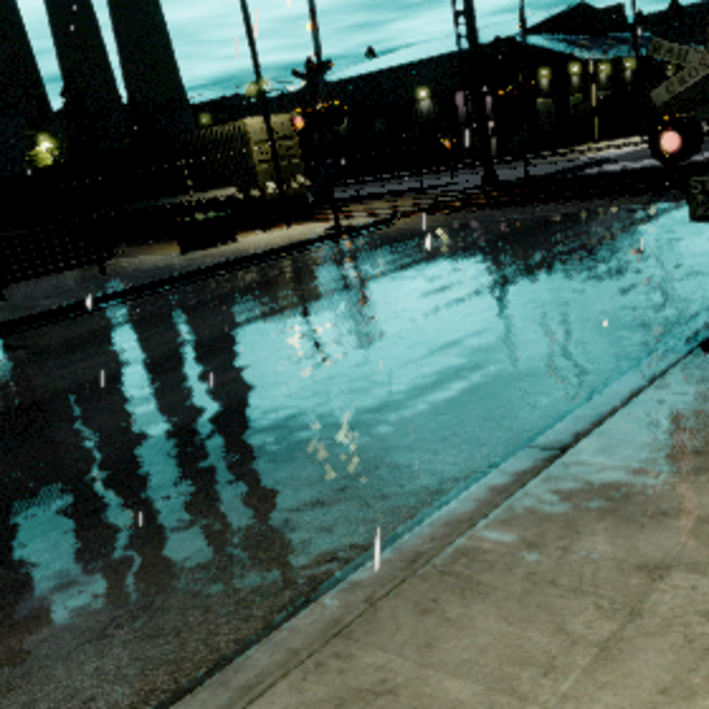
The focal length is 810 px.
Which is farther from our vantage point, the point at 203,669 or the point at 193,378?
the point at 193,378

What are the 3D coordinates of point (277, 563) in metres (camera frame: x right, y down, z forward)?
(-0.53, 1.48, 5.60)

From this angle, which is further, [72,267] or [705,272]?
[72,267]

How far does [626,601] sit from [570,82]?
67314 mm

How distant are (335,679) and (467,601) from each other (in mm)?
854

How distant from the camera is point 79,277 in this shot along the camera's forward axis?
26859 millimetres

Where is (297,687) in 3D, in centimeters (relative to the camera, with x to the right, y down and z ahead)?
(-27, 160, 375)

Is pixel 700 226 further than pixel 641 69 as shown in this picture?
No

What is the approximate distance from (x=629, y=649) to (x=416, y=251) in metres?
17.3

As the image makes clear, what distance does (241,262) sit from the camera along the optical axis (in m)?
23.7

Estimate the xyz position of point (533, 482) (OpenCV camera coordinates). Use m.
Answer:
(1.24, 0.90, 5.49)

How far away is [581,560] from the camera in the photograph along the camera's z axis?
4372 millimetres

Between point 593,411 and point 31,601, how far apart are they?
451 cm

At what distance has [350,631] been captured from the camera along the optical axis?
4.13 metres

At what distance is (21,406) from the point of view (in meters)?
11.7

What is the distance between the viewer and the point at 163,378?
38.8 feet

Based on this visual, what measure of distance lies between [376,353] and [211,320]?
19.0 ft

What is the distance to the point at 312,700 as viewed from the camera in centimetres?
364

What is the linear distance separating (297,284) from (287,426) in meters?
10.2

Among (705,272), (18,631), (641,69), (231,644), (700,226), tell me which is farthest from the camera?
(641,69)

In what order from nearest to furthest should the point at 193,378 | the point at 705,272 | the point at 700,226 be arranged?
the point at 193,378, the point at 705,272, the point at 700,226

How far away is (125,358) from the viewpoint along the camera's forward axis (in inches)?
542

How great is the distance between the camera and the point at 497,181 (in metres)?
35.0
